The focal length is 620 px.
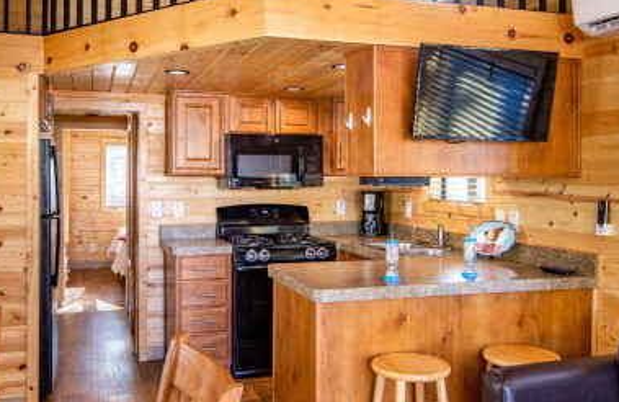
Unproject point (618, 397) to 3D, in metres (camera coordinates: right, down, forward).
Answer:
(1.26, 0.80, 2.61)

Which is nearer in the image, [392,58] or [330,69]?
[392,58]

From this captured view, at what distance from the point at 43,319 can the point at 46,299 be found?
0.13 metres

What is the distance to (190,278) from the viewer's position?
4.72 m

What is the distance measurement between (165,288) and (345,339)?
8.00 ft

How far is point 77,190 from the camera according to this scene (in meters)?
9.24

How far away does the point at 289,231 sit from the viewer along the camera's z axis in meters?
5.38

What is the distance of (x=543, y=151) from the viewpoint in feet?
11.3

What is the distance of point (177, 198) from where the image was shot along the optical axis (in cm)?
520

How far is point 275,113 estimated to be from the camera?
5100mm

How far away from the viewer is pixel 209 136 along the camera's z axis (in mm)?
4963

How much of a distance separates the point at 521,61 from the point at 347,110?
95 centimetres

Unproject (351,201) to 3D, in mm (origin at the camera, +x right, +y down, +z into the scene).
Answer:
(383, 0, 5744)

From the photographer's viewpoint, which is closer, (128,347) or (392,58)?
(392,58)

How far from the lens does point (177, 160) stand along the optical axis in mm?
4898

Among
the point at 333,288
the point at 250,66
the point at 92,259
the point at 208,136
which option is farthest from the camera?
the point at 92,259

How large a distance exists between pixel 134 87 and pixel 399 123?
2.27m

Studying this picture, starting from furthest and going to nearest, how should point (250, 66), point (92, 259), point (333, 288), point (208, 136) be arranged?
point (92, 259)
point (208, 136)
point (250, 66)
point (333, 288)

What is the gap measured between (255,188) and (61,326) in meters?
2.53

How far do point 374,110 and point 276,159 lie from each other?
2063 millimetres

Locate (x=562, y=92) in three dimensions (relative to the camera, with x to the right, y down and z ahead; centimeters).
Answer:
(138, -60, 343)

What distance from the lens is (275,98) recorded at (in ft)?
16.7

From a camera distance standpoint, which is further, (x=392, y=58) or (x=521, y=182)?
(x=521, y=182)
